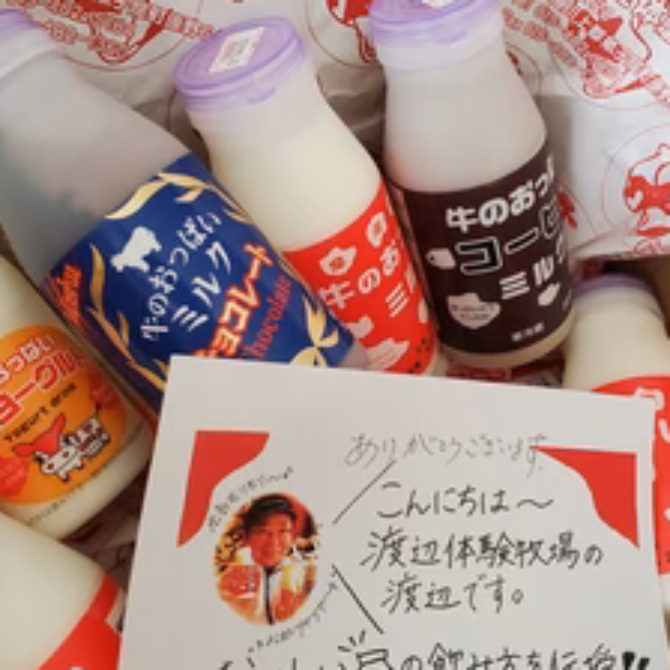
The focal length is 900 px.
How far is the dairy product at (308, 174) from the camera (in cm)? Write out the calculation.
Endpoints: (214, 33), (417, 373)
Physical size ≈ 13.1 cm
Apparent size = sqrt((417 - 214)^2 + (373 - 33)^2) = 396 px
Distance = focal length * physical size / apparent size = 900 * 13.1 / 396 = 29.8 cm
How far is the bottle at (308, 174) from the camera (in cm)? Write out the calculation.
Endpoints: (214, 33), (417, 373)
Physical size ≈ 13.1 cm
Apparent size = sqrt((417 - 214)^2 + (373 - 33)^2) = 396 px
Distance = focal length * physical size / apparent size = 900 * 13.1 / 396 = 29.8 cm
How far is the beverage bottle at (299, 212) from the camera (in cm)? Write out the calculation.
Endpoints: (213, 32), (419, 374)
Physical size ≈ 13.2 cm
Apparent size = sqrt((419 - 213)^2 + (374 - 32)^2) = 399 px
Distance = focal length * physical size / apparent size = 900 * 13.2 / 399 = 29.8 cm
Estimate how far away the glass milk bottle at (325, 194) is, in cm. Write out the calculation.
Endpoints: (215, 32), (419, 372)
Physical size ≈ 13.1 cm
Apparent size = sqrt((419 - 215)^2 + (372 - 32)^2) = 397 px
Distance = focal length * physical size / apparent size = 900 * 13.1 / 397 = 29.7 cm
